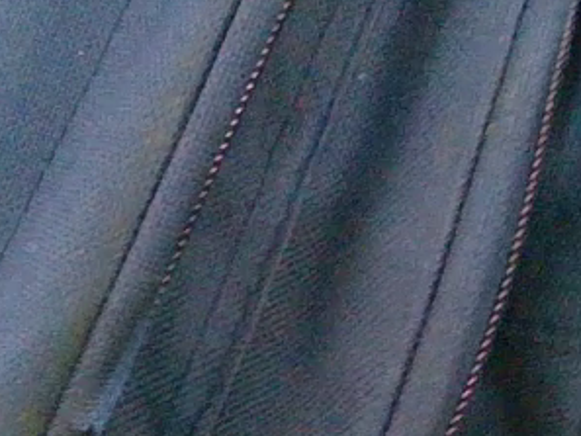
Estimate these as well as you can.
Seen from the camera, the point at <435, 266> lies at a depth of 3.6 inches.
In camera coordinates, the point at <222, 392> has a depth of 3.8 inches.
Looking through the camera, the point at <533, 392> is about 4.1 inches away.
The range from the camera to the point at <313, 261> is 3.9 inches.
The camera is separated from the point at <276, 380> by 3.8 inches.
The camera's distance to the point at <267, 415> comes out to 3.7 inches.
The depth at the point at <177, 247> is 3.7 inches.
